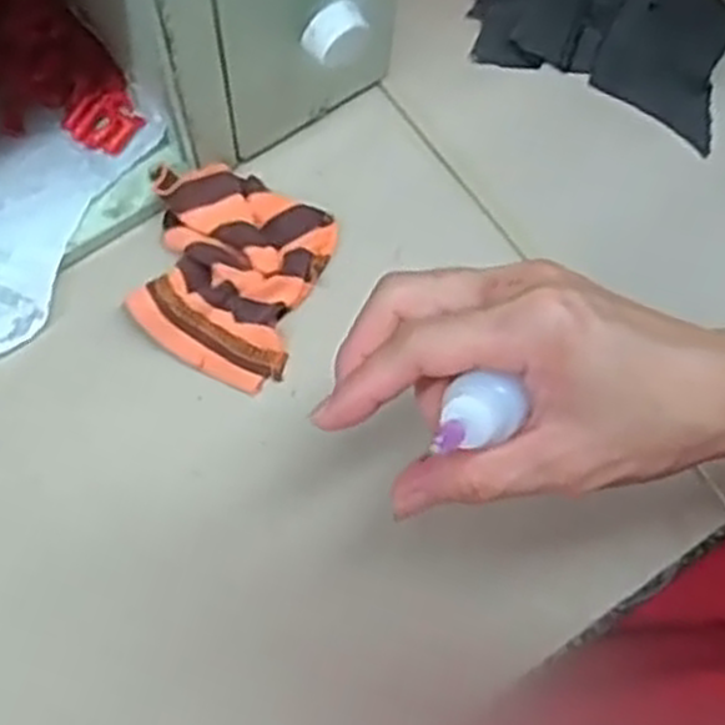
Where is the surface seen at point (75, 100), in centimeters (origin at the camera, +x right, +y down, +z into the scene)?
(-12.9, -11.8, 42.7)

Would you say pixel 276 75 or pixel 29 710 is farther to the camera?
pixel 276 75

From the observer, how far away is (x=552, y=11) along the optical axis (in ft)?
1.54

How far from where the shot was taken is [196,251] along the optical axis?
0.42 m

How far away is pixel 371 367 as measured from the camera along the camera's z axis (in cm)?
31.7

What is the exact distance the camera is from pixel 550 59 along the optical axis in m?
0.47

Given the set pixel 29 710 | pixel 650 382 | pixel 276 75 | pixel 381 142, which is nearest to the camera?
pixel 650 382

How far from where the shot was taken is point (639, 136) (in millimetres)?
470

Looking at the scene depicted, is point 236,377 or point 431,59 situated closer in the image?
point 236,377

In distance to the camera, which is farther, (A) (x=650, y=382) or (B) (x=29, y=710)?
(B) (x=29, y=710)

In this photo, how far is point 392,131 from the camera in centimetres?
45.5

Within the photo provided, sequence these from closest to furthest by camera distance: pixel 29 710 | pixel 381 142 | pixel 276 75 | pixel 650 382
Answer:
pixel 650 382 → pixel 29 710 → pixel 276 75 → pixel 381 142

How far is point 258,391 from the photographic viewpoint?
411mm

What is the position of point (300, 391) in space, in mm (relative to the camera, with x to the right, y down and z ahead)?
(-26, 12, 411)

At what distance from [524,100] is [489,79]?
0.02 metres

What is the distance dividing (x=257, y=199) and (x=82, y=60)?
4.00 inches

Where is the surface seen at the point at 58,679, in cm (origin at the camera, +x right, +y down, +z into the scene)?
(-11.6, 12.0, 37.4)

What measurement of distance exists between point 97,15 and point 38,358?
158mm

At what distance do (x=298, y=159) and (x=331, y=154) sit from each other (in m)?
0.01

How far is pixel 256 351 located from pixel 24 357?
0.10 meters

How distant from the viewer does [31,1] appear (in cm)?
43.5

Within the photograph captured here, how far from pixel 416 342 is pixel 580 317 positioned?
0.164 ft

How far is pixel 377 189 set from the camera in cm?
44.4
